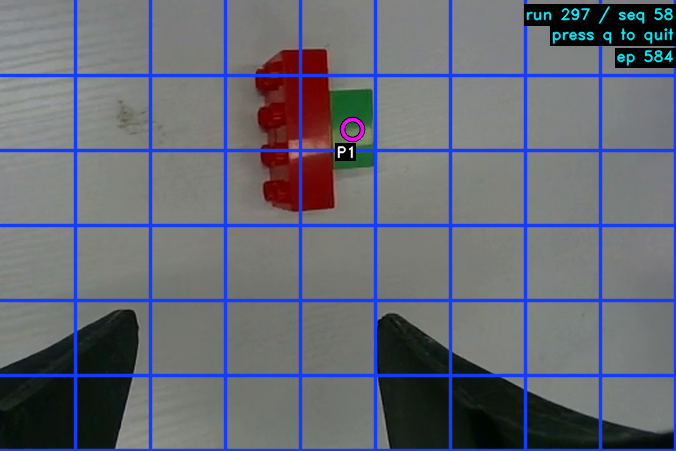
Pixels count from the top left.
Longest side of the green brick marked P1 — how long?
0.031 m
